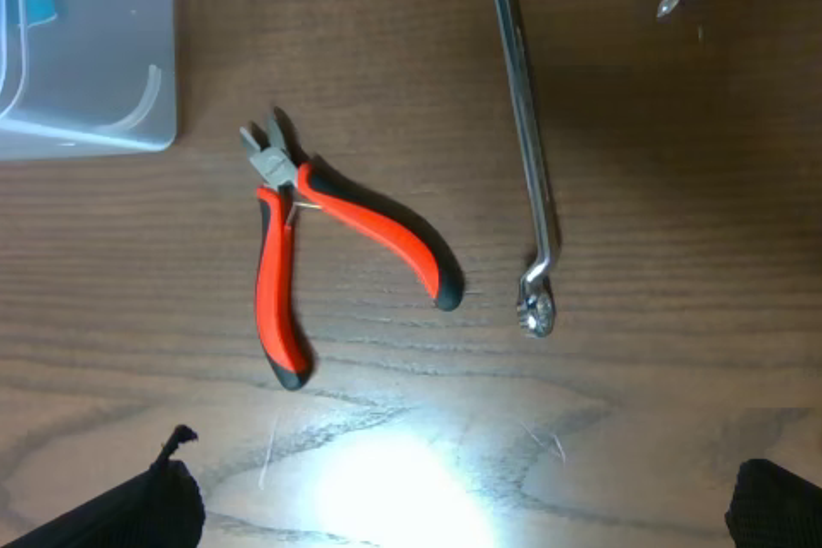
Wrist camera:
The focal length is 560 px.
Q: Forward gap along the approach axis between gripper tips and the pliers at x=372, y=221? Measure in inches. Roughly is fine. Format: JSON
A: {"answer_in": 5}
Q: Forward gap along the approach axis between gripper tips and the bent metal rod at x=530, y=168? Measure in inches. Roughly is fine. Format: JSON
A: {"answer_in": 6}
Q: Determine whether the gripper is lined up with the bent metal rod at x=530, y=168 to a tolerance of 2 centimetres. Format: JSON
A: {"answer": false}
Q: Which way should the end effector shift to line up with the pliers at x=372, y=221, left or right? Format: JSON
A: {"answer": "left"}
